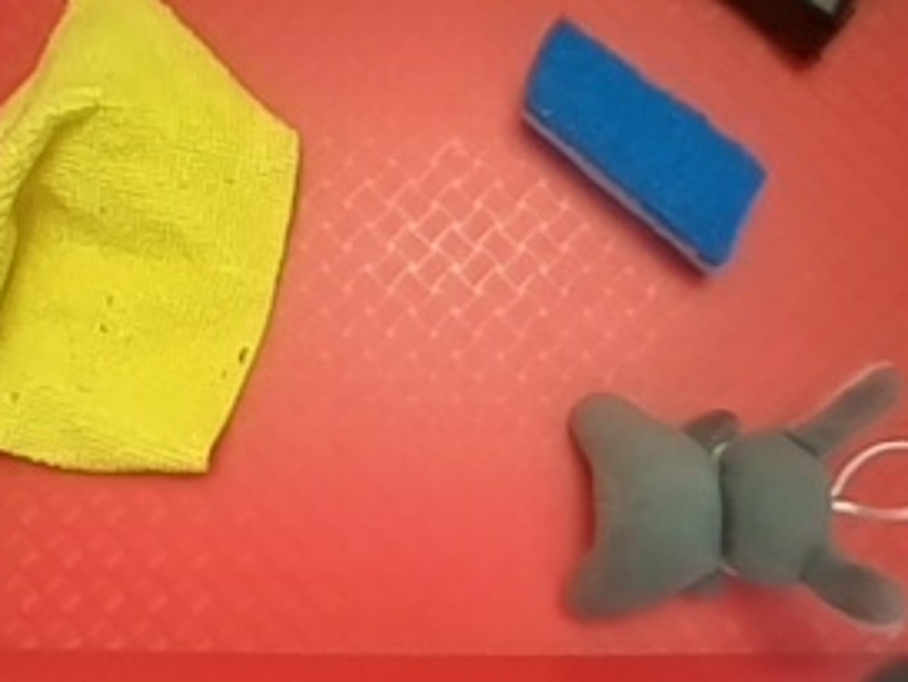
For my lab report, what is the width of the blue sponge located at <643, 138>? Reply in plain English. The true width of the blue sponge located at <643, 138> is 31 mm.
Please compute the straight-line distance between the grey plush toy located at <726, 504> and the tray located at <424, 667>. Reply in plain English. The 3D distance between the grey plush toy located at <726, 504> and the tray located at <424, 667> comes to 88 mm.
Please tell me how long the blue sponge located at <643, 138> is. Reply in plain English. The maximum extent of the blue sponge located at <643, 138> is roughly 69 mm.
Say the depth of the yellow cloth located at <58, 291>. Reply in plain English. From the lens, the yellow cloth located at <58, 291> is about 291 mm away.
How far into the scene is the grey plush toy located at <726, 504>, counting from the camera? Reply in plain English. The camera is separated from the grey plush toy located at <726, 504> by 265 mm.
